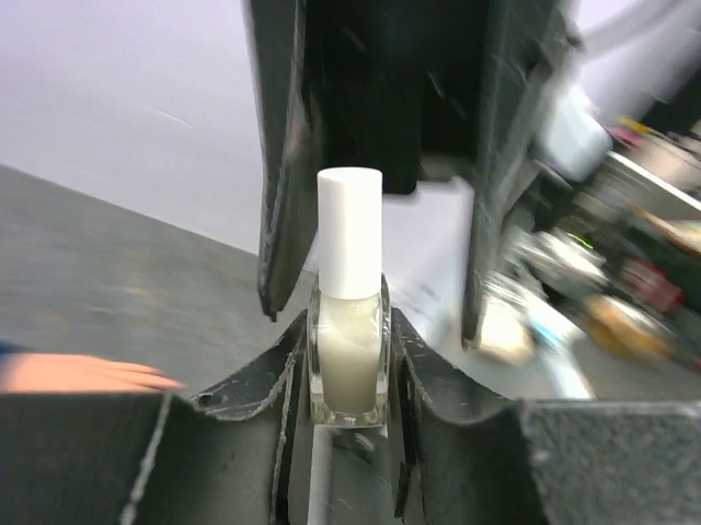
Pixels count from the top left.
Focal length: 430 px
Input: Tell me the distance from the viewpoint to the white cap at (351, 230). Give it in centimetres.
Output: 9.9
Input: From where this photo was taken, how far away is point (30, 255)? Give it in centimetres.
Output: 58.8
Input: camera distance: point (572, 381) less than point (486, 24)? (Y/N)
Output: N.
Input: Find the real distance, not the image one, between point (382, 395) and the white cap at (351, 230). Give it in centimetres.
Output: 4.3
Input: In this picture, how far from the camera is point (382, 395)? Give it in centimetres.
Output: 10.9
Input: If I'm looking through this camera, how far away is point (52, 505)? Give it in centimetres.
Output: 2.8
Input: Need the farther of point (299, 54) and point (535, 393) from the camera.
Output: point (535, 393)
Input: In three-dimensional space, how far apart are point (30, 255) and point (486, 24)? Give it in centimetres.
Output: 66.9
